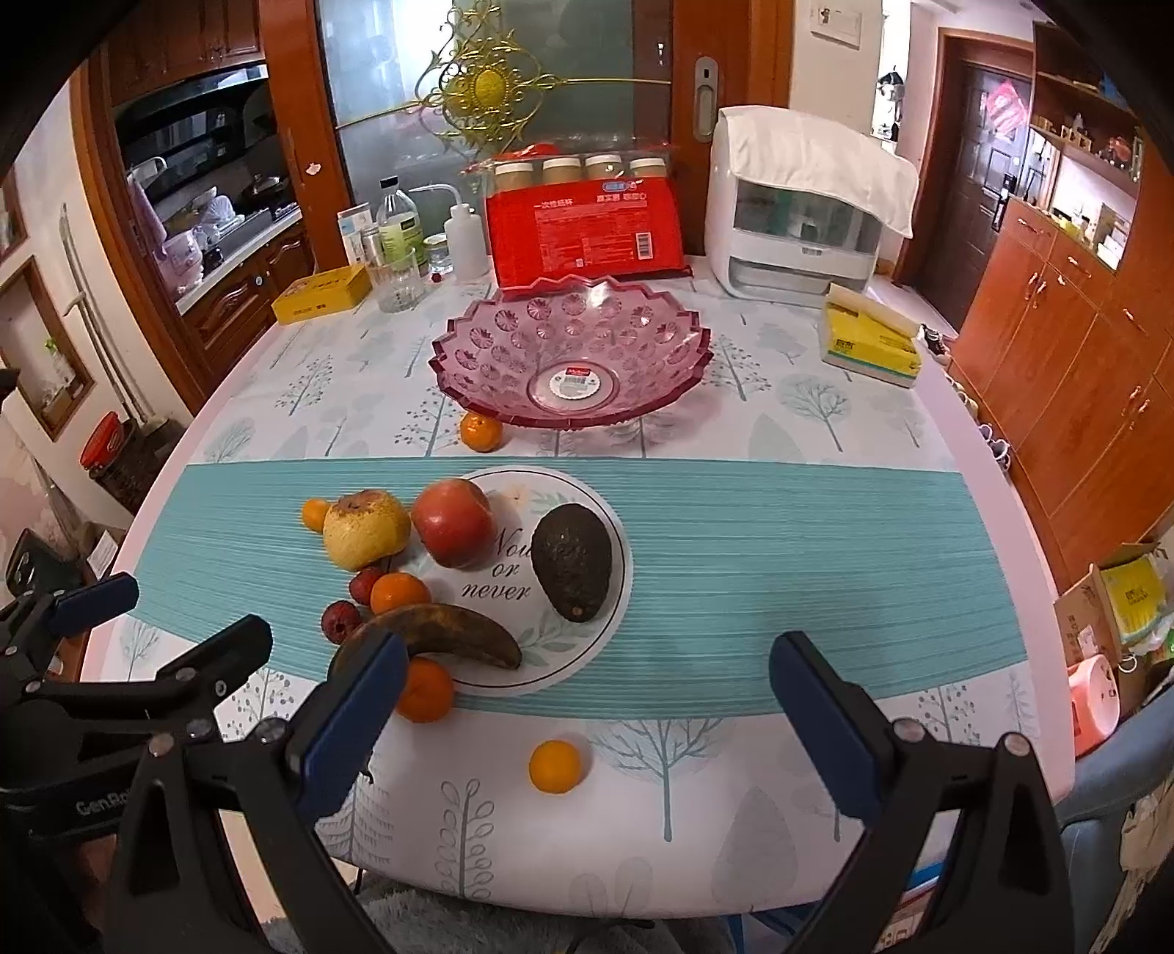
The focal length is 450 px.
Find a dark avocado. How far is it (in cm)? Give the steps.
Location: (573, 562)
Opposite edges: (549, 511), (601, 607)
Size in pixels = sqrt((601 - 549)^2 + (607 - 511)^2) = 109 px
True size: about 7.6 cm
Distance = focal length * true size / size in pixels = 450 * 7.6 / 109 = 31.4 cm
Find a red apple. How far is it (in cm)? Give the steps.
Location: (453, 522)
Opposite edges: (440, 480), (469, 567)
Size in pixels = sqrt((469 - 440)^2 + (567 - 480)^2) = 92 px
True size: about 6.8 cm
Distance = focal length * true size / size in pixels = 450 * 6.8 / 92 = 33.3 cm
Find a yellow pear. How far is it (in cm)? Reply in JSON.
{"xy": [365, 529], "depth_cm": 30.2}
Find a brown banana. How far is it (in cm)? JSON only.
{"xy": [448, 635], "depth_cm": 27.3}
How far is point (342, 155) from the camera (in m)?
0.55
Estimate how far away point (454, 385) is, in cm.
39.1
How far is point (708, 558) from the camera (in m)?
0.34
